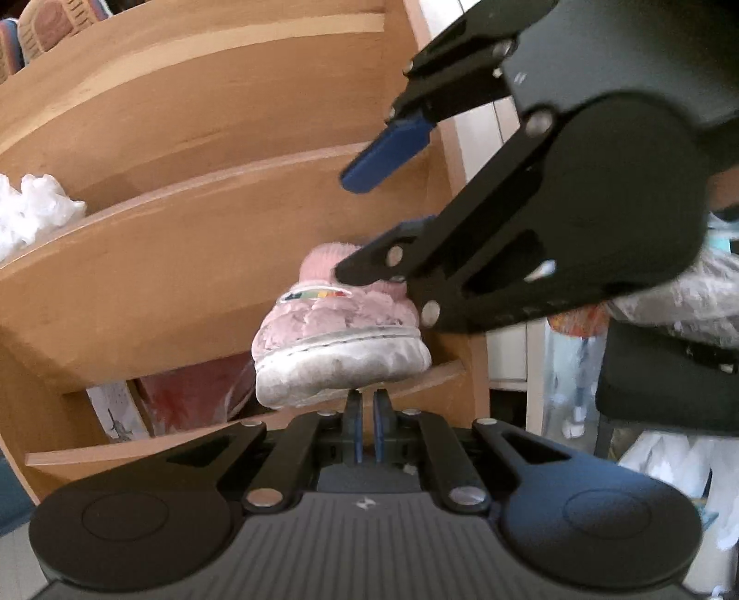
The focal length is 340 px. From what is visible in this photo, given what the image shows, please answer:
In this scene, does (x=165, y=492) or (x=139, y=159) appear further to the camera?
(x=139, y=159)

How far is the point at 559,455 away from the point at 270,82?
0.963 feet

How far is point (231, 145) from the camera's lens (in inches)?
9.79

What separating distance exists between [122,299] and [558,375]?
2.407 ft

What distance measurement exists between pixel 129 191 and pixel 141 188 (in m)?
0.013

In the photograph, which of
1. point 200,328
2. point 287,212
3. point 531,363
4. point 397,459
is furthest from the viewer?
point 531,363

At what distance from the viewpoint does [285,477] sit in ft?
0.212

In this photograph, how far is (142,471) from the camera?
0.059m

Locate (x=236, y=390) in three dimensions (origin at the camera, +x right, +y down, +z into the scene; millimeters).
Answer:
(-191, 110, 444)

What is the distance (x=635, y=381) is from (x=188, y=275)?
1.246 ft

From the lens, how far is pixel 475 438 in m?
0.091

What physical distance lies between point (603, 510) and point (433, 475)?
38 mm

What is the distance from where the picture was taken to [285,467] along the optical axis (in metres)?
0.069

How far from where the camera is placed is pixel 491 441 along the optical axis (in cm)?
8.2

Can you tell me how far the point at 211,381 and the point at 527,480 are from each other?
45.9cm

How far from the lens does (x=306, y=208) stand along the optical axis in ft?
0.700

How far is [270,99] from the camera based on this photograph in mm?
232

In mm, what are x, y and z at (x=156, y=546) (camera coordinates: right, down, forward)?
(-37, 40, 39)

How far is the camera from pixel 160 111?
0.204m

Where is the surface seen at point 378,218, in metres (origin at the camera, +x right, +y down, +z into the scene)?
(0.003, -0.065, 0.236)

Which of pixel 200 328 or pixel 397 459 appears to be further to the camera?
pixel 200 328

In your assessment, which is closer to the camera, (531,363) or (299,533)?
(299,533)

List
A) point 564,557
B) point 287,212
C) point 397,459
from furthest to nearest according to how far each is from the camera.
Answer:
point 287,212, point 397,459, point 564,557
